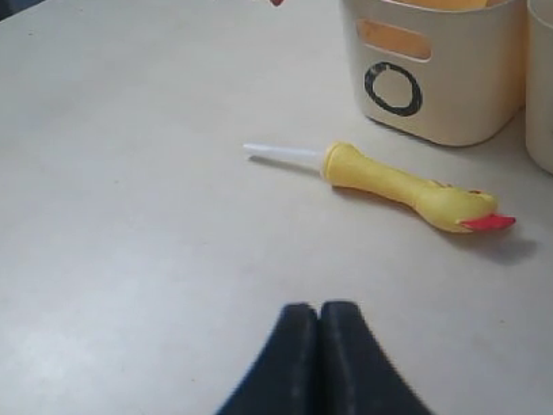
Of the surface at (370, 113) and the surface at (498, 235), the one farther from the camera is the surface at (370, 113).
Of the surface at (243, 280) and the surface at (290, 67), the one farther from the camera is the surface at (290, 67).
The estimated depth of the surface at (244, 229) from the camera is 22.5 in.
The surface at (248, 221) appears at a camera distance of 22.8 in.
The depth of the surface at (522, 175) is 22.2 in.
The Euclidean distance from the surface at (370, 113) to the surface at (243, 280) measures 8.9 in.
